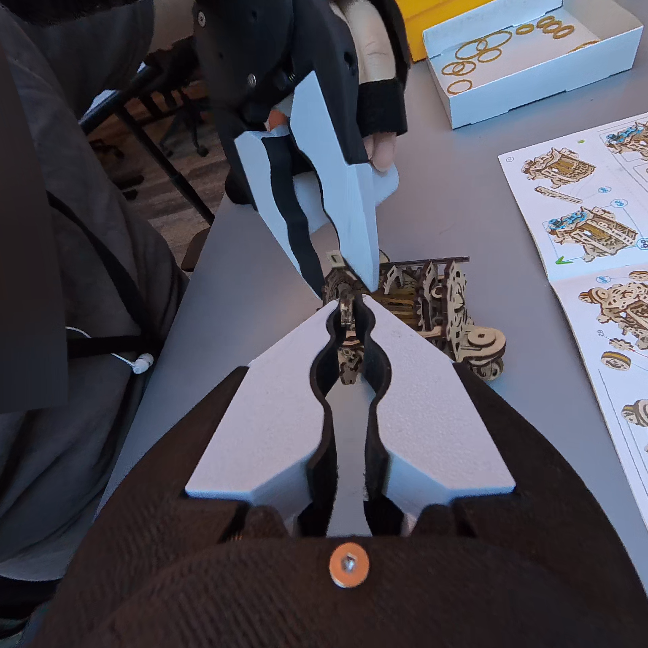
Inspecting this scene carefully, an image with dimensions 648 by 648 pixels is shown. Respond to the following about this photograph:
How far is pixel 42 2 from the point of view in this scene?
4.77 inches

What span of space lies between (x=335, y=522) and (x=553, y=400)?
0.146m

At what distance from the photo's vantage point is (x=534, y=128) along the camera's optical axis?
30.6 cm

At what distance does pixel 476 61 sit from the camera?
404 millimetres

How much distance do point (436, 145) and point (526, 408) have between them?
0.287m

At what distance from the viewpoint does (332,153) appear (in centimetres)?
15.6

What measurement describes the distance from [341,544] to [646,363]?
0.694 ft

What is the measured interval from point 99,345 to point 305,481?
0.897 feet

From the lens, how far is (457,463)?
6.6 centimetres

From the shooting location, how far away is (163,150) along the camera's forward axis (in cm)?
265.9

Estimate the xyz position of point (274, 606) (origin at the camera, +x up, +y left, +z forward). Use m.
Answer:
(-0.038, 0.006, 0.046)

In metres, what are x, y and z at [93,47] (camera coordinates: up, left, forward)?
(0.229, 0.188, 0.307)

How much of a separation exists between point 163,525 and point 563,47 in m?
0.532

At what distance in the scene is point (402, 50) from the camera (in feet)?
0.586

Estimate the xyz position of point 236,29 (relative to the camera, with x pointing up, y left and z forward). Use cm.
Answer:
(13.4, 3.8, 16.2)

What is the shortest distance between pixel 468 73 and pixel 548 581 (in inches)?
20.00

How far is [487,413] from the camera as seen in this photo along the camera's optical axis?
0.076 metres

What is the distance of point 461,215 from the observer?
28.6 cm
